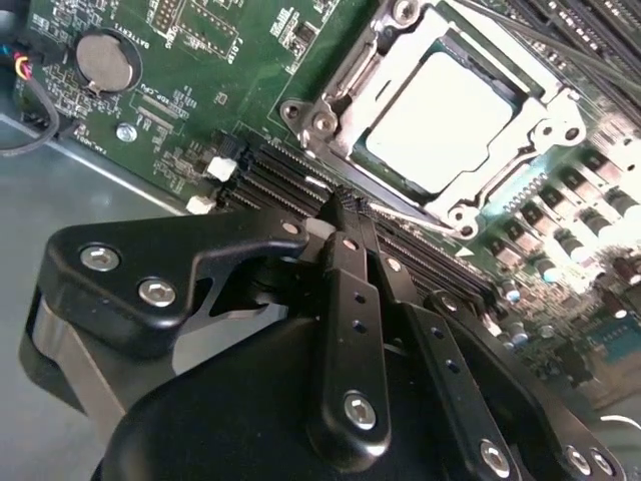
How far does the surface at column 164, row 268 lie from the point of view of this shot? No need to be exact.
Around 8 cm.
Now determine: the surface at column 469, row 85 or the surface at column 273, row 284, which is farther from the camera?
The surface at column 469, row 85.
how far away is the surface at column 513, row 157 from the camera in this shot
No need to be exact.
Around 16 cm.
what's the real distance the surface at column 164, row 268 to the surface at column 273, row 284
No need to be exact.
Around 4 cm.
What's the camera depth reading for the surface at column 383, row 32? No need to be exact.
Around 13 cm.
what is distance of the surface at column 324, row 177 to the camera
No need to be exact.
Around 17 cm.
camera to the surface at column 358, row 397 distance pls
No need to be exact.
Around 6 cm.
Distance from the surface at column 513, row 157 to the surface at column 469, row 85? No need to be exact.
Around 4 cm.
